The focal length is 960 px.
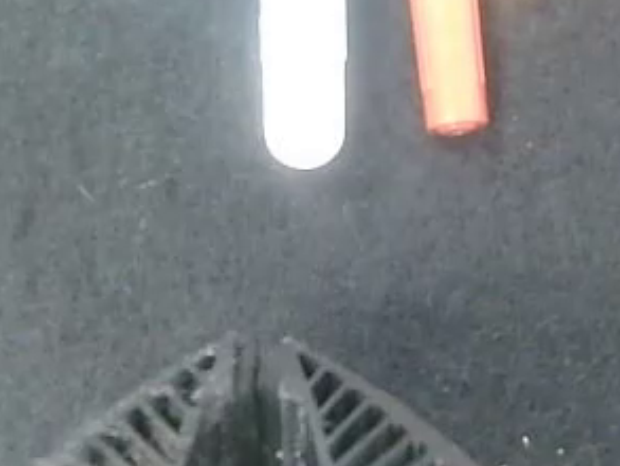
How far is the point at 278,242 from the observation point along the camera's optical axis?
14.1 centimetres

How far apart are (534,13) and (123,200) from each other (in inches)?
2.65

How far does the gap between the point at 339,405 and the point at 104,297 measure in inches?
1.74

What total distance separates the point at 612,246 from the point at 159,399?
7.0 centimetres

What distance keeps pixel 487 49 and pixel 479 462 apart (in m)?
0.061

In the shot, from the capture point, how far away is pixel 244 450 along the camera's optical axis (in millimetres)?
120

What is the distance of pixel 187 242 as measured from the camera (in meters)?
0.141

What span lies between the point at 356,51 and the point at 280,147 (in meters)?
0.022

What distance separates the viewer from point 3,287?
0.464 feet

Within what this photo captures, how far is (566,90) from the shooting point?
143mm

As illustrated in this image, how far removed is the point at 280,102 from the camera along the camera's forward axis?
12.9 cm

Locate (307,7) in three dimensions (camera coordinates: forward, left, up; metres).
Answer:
(0.129, 0.000, 0.030)

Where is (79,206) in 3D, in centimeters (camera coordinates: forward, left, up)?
(14.2, 3.4, 0.4)

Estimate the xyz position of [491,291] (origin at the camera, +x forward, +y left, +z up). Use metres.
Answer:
(0.141, -0.027, -0.009)

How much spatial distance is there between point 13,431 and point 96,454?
4.3cm

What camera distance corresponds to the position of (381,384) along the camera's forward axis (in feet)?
0.456

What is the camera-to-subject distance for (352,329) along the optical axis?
14.0cm

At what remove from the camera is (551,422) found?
0.454ft
